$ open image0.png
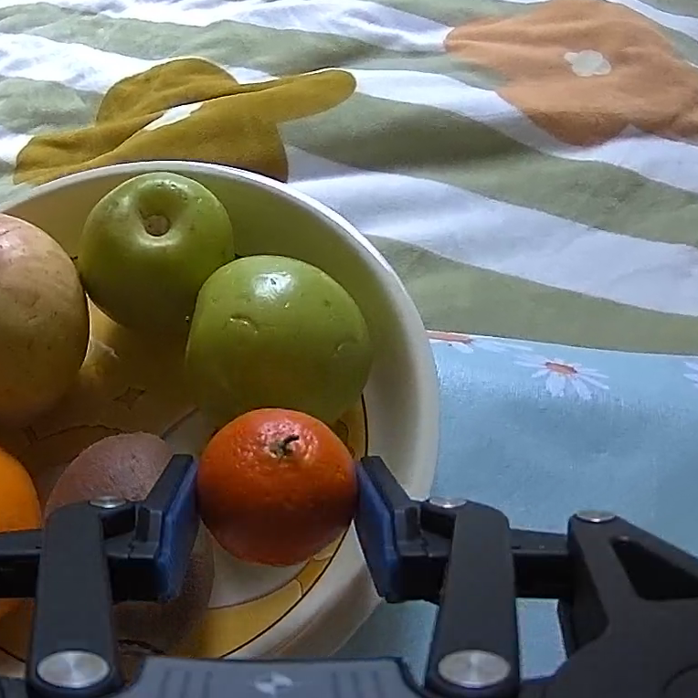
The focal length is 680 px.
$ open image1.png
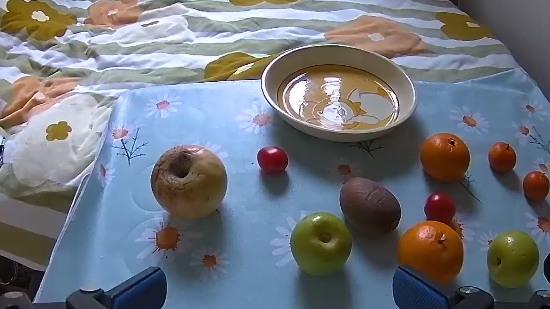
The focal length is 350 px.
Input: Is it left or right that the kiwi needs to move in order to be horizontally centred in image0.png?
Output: right
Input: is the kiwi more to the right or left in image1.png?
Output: right
